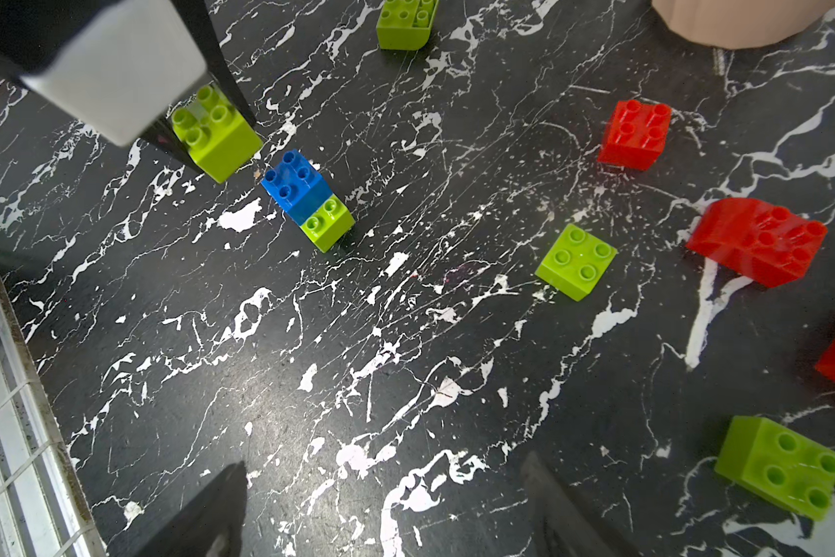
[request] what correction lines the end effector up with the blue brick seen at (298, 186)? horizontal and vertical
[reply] Left 2.3 in / up 2.0 in.
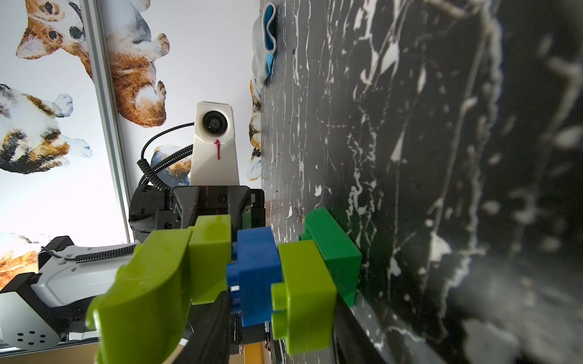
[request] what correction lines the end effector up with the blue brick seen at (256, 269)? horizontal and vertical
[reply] Left 0.4 in / up 1.0 in.
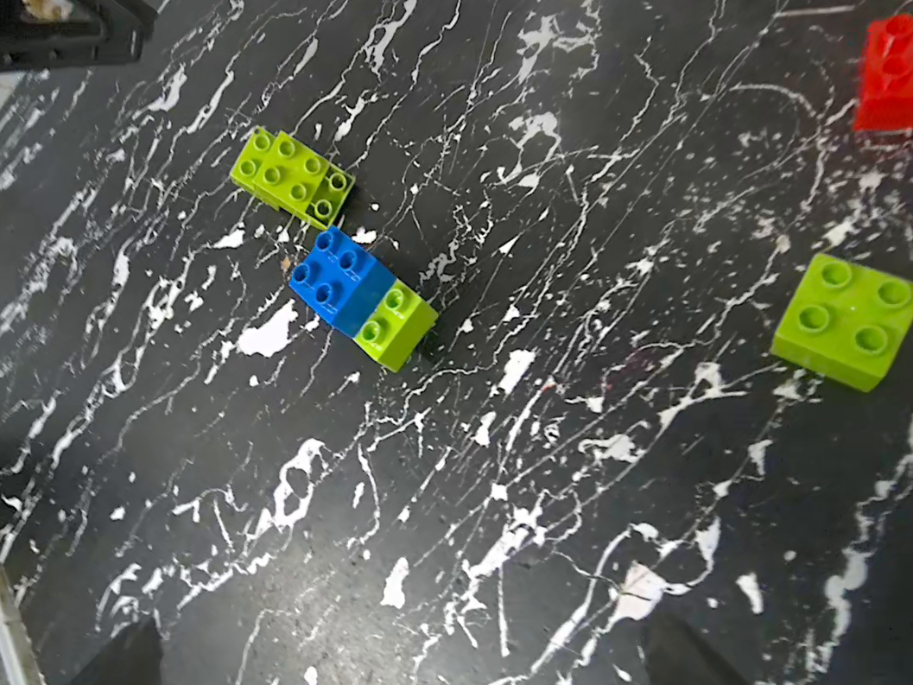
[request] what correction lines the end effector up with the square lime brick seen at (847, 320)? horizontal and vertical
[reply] Right 5.6 in / up 0.2 in.
